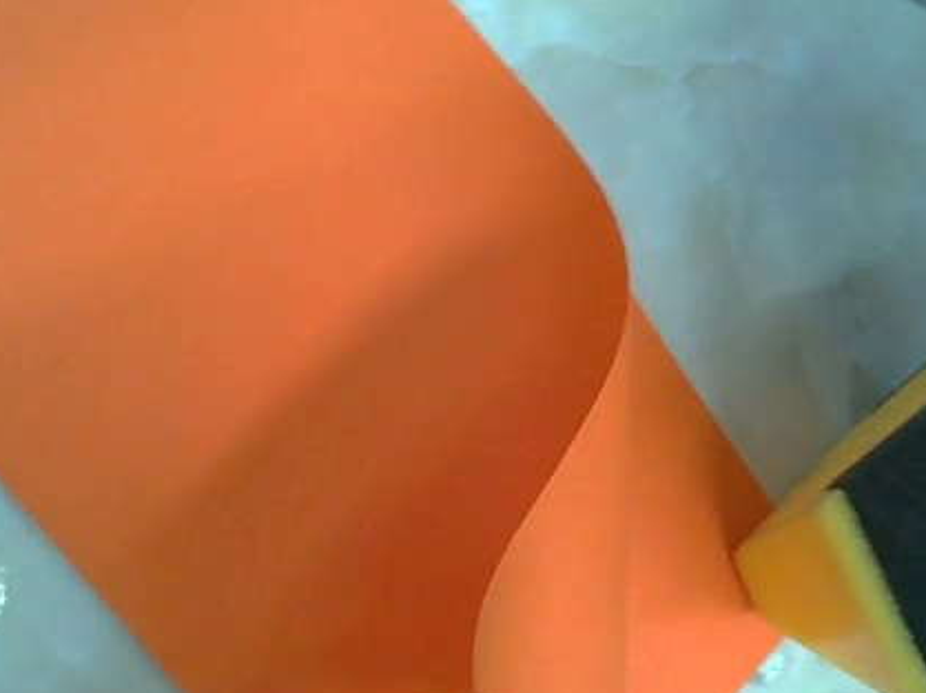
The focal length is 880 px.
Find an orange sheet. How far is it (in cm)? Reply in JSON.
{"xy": [176, 180], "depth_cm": 12.4}
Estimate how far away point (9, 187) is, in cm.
11.6
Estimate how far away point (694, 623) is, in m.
0.152
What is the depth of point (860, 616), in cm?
11.5
